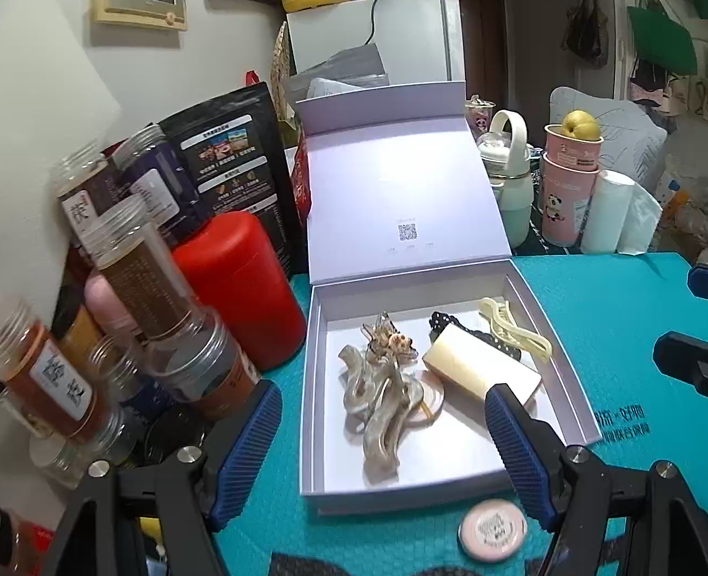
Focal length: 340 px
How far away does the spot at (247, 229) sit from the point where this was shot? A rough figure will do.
I'd say 294 millimeters.
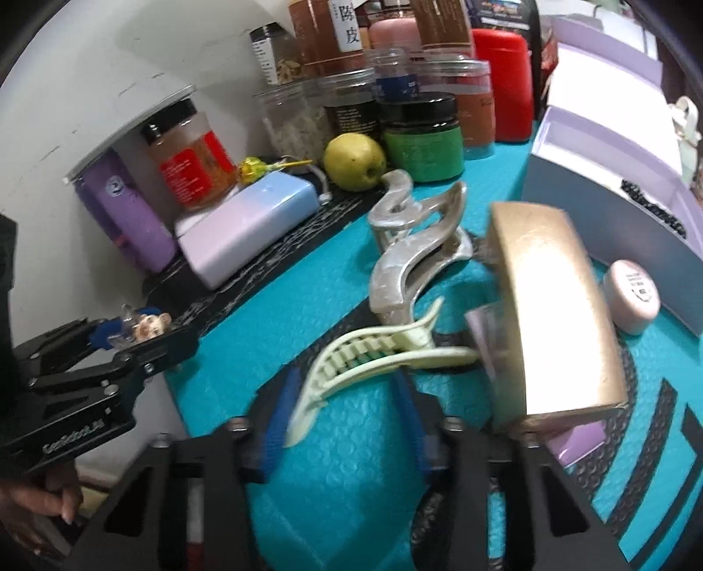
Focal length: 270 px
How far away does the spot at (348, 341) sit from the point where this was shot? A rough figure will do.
I'd say 127 millimeters.
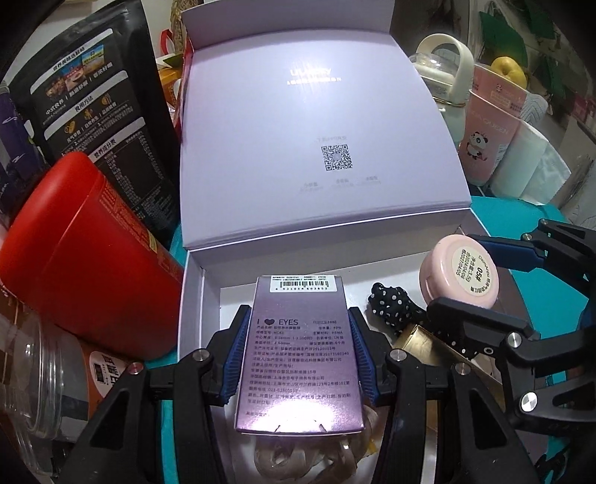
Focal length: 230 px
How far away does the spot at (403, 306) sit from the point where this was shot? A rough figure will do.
I'd say 139 millimeters.
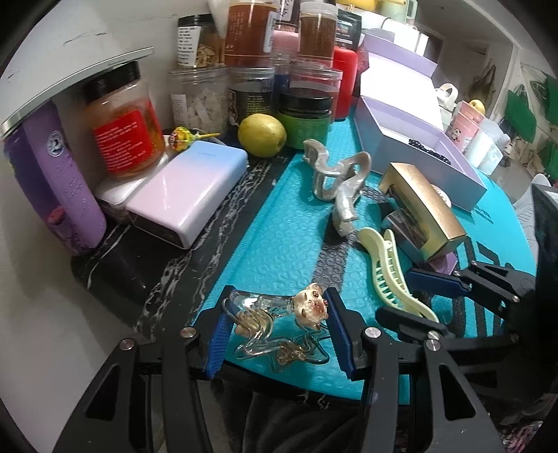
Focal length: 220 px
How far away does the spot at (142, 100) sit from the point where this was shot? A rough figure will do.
I'd say 132 millimeters.
